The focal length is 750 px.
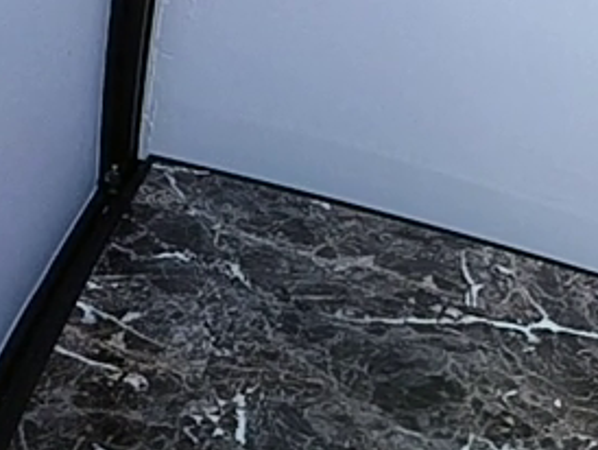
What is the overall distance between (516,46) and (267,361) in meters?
0.315

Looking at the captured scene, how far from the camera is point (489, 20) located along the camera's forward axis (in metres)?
0.566

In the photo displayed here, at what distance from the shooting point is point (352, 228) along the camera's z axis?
2.064 feet

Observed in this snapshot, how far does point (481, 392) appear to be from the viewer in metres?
0.508

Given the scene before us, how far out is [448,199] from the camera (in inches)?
26.25

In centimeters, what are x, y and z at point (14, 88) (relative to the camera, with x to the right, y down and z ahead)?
(-17.4, -8.6, 43.4)

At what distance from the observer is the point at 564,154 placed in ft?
2.037

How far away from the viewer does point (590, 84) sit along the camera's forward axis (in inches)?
22.83

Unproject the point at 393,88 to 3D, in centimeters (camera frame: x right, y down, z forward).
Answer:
(7.7, -11.4, 61.6)

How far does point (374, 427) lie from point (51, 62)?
0.324m

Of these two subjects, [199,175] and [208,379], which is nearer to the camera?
[208,379]

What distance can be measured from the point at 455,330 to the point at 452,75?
0.686 feet

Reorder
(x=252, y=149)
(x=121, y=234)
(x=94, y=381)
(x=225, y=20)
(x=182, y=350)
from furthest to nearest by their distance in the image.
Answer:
(x=252, y=149) > (x=225, y=20) > (x=121, y=234) > (x=182, y=350) > (x=94, y=381)

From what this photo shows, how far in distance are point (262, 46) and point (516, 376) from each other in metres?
0.332

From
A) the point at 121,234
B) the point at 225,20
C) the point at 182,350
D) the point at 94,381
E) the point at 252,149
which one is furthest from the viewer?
the point at 252,149

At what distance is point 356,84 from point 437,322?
0.209 meters

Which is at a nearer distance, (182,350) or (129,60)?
(182,350)

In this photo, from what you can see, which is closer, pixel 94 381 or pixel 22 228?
pixel 94 381

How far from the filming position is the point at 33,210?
0.514 m

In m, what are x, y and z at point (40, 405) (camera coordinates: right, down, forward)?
(-0.160, 0.104, 0.432)

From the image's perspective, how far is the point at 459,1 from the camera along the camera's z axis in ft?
1.845

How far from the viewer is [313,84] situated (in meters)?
0.624

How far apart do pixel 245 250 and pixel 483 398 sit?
212mm
